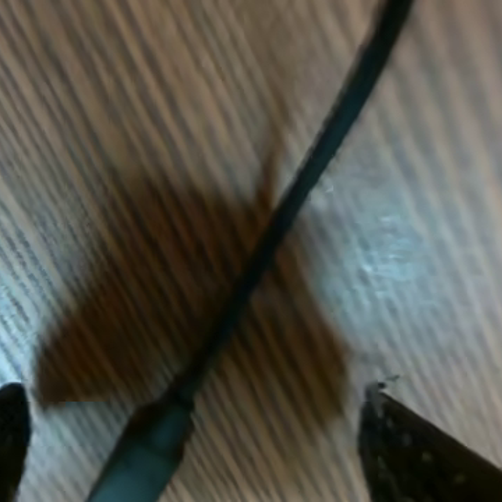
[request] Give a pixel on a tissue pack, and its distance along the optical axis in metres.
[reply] Not in view.
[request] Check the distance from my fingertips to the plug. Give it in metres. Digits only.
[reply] 0.014
